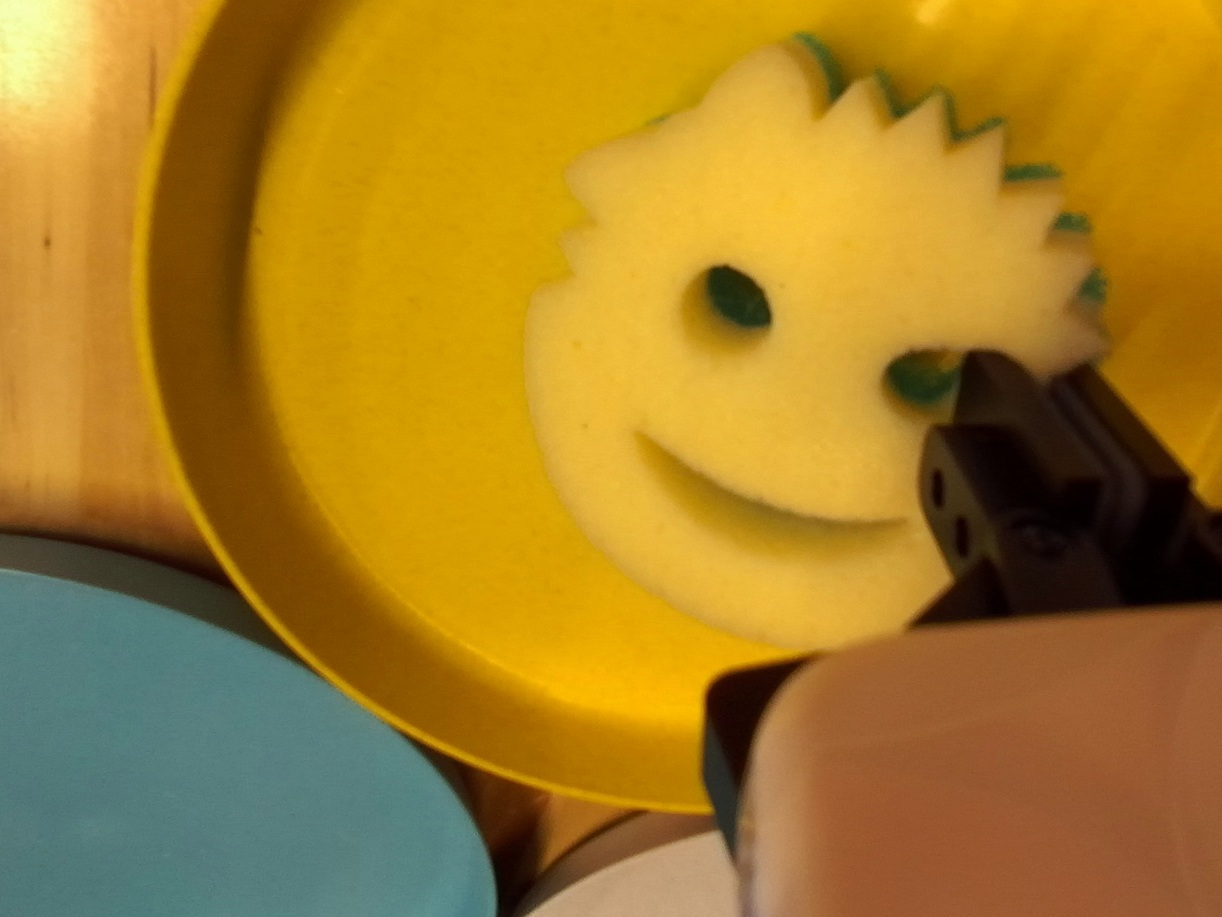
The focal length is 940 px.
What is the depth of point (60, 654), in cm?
25.2
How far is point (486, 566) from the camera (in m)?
0.240
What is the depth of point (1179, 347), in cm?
21.0
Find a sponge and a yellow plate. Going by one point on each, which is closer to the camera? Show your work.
Sponge: pixel (767, 405), depth ≈ 16.0 cm
Yellow plate: pixel (385, 495), depth ≈ 22.6 cm
Comparison: 16.0 < 22.6
Answer: sponge
